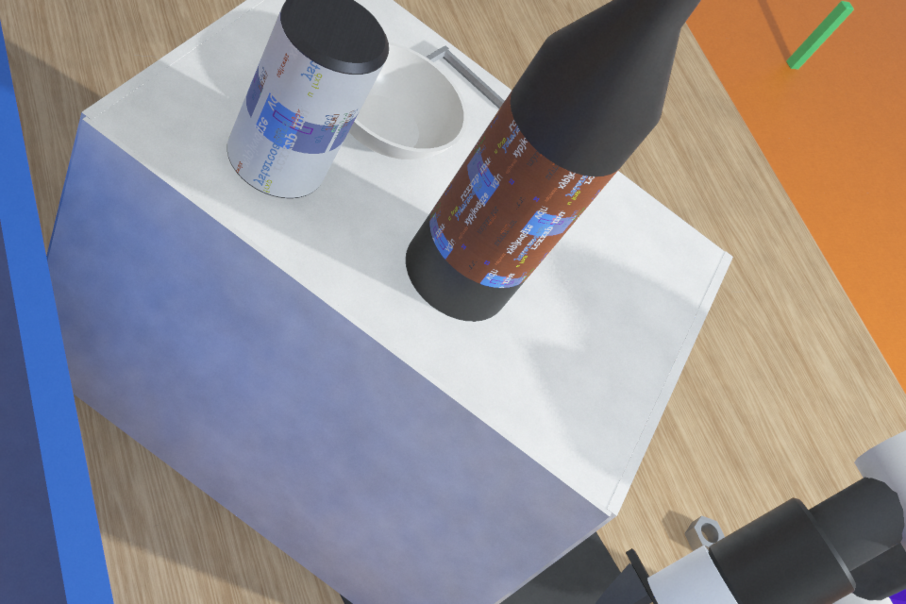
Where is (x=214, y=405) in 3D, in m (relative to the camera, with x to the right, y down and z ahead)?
(-0.174, 0.075, 0.768)

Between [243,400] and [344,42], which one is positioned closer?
[344,42]

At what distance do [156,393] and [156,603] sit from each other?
157 mm

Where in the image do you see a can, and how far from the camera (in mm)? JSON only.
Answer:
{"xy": [306, 94], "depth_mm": 602}

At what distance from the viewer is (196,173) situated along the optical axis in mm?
658

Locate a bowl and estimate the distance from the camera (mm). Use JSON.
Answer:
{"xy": [411, 109], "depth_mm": 772}

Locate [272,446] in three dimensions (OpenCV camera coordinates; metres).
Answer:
(-0.132, 0.106, 0.768)

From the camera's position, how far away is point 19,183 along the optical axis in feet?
1.935

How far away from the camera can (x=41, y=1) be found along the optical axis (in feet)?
3.522

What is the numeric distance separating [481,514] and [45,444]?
0.980 feet

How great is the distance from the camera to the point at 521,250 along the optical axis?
2.062ft

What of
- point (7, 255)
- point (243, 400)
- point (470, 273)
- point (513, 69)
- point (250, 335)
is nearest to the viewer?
point (7, 255)

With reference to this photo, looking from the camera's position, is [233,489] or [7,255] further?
[233,489]

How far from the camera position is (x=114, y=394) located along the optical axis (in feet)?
2.696

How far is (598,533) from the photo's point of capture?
1001mm

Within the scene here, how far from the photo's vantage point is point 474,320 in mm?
688

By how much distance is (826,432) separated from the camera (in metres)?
1.225

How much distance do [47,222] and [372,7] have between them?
13.84 inches

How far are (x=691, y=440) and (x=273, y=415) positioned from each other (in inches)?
21.36
